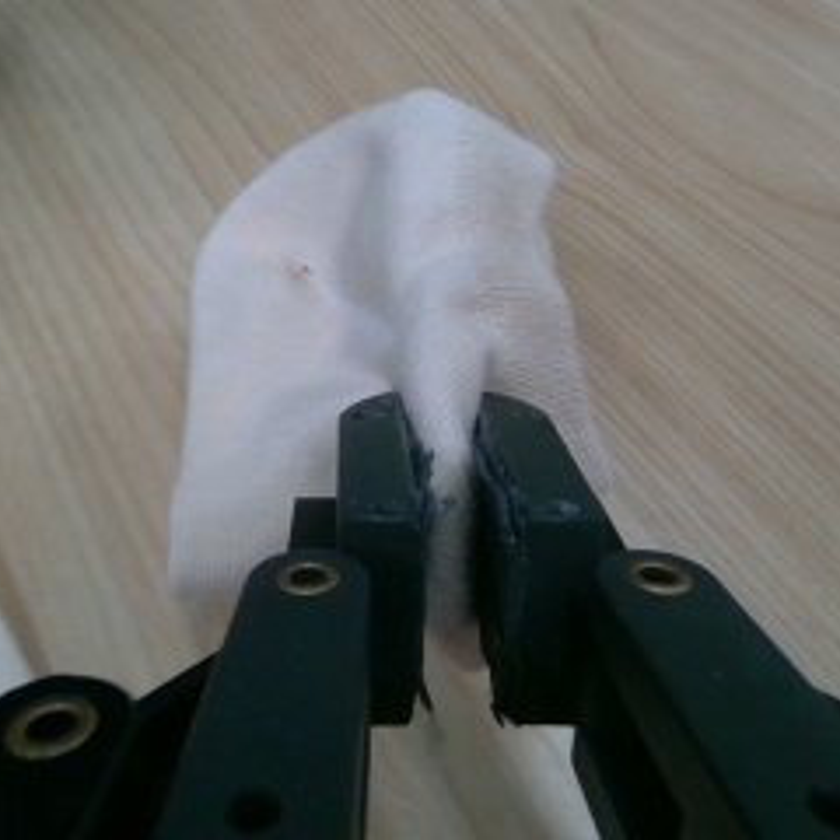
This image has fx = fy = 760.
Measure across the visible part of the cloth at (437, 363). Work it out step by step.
Physical span ~ 5.8 cm
Edge pixels: (195, 340), (582, 377)
Apparent span = sqrt((582 - 195)**2 + (377 - 340)**2) = 389 px
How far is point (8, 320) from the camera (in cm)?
17.3
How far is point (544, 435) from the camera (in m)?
0.087
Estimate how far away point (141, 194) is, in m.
0.190
